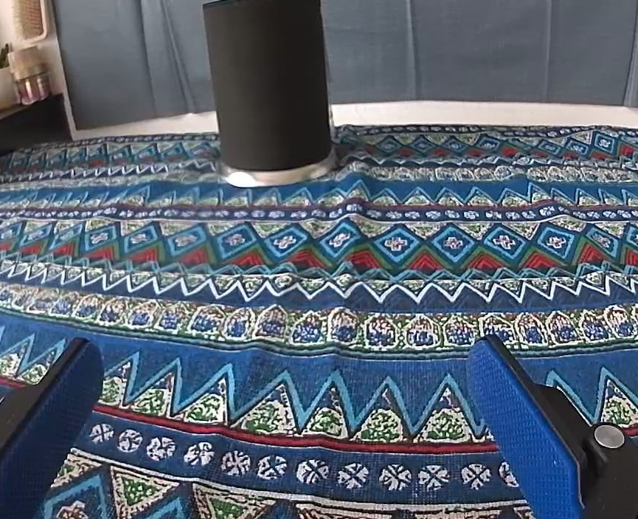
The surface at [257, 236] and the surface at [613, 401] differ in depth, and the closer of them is the surface at [613, 401].
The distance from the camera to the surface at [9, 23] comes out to 23.5 inches.
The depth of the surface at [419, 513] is 5.2 inches.
